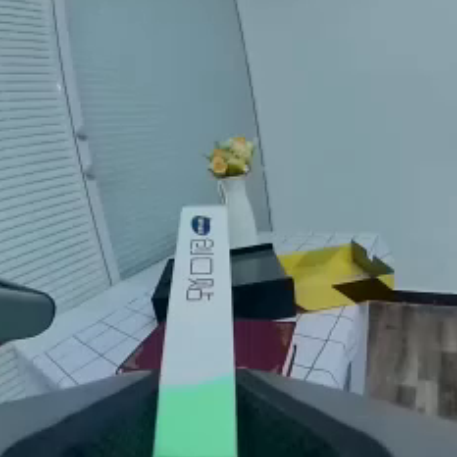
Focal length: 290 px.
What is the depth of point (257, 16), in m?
1.466
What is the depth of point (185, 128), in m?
1.131
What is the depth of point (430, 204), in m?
1.345
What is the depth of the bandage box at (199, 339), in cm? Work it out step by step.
Physical size ≈ 2.4 cm
Endpoints: (165, 339), (232, 339)
Size in the image = 232 − 165 = 67 px
Depth = focal length × physical size ÷ size in the image = 290 × 2.4 ÷ 67 = 10.4 cm
